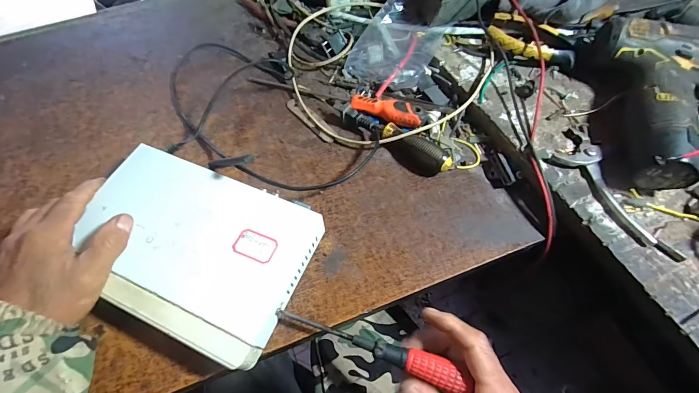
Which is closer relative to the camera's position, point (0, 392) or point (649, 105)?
point (0, 392)

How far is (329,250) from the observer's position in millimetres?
330

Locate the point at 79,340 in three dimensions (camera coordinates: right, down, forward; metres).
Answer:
(-0.210, 0.112, 0.254)

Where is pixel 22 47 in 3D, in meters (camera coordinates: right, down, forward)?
(-0.508, -0.231, 0.506)

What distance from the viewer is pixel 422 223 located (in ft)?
1.119

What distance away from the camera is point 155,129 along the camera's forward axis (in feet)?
1.378

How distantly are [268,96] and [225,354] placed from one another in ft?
1.052

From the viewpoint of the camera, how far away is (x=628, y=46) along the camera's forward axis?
33.9 cm

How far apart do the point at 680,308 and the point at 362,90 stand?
38.0 centimetres

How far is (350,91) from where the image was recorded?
17.24 inches

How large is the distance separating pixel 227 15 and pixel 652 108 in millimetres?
573

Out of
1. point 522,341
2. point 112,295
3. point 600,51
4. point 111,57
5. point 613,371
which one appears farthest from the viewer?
point 522,341

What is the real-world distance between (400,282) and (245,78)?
13.54 inches

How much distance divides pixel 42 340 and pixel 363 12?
0.535m

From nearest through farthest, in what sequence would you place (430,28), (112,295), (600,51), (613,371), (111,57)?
1. (112,295)
2. (600,51)
3. (430,28)
4. (111,57)
5. (613,371)

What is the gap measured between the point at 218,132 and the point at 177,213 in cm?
13.6

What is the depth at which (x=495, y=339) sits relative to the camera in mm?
1064

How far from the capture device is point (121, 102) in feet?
1.459

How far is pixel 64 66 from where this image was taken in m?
0.484

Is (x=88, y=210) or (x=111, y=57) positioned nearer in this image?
(x=88, y=210)

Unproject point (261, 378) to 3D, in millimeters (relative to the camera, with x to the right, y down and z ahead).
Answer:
(-151, 311, 557)

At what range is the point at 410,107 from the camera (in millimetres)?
385

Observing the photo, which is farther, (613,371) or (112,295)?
(613,371)
